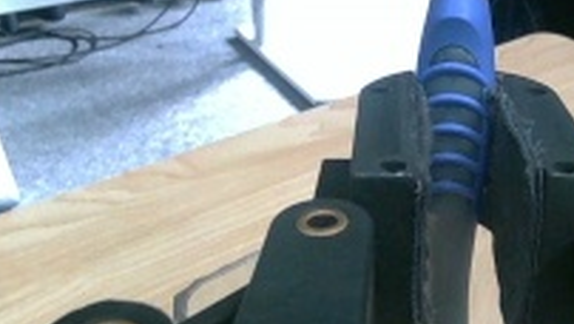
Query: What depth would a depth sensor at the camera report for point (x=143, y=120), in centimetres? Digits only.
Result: 147
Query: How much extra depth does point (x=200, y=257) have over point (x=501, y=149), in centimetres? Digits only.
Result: 23
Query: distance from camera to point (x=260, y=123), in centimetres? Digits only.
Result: 145
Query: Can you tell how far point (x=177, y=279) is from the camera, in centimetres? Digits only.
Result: 31
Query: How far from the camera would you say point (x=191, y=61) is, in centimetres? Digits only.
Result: 170
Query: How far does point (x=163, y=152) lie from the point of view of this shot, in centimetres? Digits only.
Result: 136
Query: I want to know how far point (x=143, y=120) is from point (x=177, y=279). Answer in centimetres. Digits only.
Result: 120
